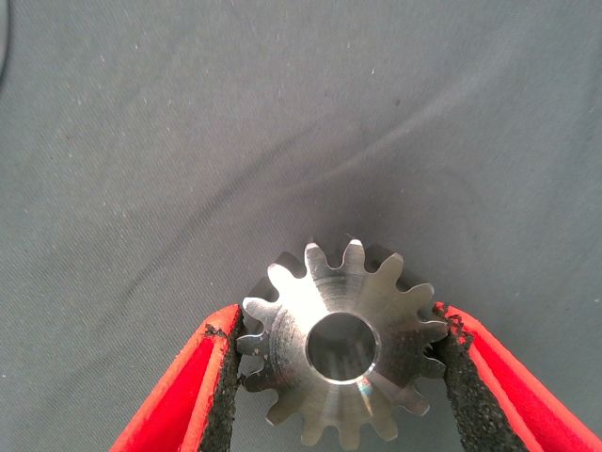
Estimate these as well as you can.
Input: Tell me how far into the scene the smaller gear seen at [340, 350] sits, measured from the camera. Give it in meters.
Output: Roughly 0.082 metres
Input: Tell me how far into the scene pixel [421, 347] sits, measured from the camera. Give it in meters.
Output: Roughly 0.080 metres
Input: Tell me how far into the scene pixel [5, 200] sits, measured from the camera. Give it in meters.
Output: Roughly 0.126 metres
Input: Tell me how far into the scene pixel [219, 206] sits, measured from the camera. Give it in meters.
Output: Roughly 0.131 metres
